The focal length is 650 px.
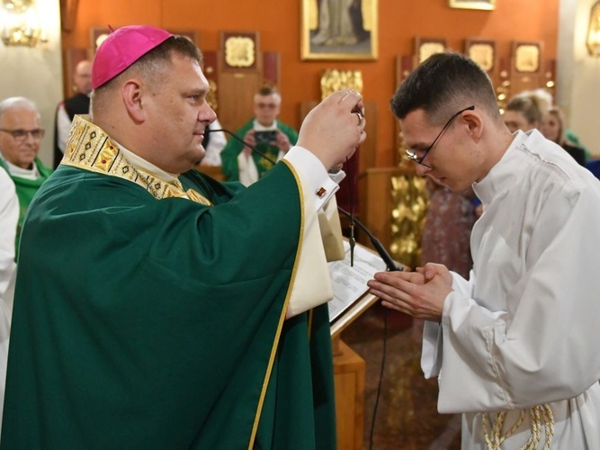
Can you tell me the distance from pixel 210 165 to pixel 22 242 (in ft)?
16.1

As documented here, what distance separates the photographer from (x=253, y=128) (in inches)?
249

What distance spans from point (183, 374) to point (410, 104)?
96cm

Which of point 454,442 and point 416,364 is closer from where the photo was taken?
point 454,442

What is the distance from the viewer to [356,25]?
8371 mm

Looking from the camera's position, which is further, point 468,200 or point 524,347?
point 468,200

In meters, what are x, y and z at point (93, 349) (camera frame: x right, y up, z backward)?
(-0.46, -0.28, -1.46)

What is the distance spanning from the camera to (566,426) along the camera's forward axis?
5.64 ft

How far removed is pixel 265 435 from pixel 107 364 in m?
0.42

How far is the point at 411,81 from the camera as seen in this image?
1.85 metres

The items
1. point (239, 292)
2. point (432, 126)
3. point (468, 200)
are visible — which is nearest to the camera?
point (239, 292)

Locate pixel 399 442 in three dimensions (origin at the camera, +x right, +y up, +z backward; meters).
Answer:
(0.57, -1.25, -3.75)

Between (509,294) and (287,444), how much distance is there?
2.22 feet

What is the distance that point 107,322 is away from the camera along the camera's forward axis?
143cm

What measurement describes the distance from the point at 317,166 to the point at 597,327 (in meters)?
0.75

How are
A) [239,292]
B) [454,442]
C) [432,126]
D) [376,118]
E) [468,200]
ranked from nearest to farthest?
[239,292] < [432,126] < [454,442] < [468,200] < [376,118]

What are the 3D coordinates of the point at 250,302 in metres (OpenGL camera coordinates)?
(-0.11, -0.17, -1.46)

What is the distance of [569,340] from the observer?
150cm

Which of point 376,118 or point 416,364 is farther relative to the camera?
point 376,118

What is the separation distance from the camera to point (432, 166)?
1.85 metres

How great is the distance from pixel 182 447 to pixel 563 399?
2.95 ft

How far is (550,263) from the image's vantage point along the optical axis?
59.4 inches

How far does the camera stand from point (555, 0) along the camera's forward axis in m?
9.31
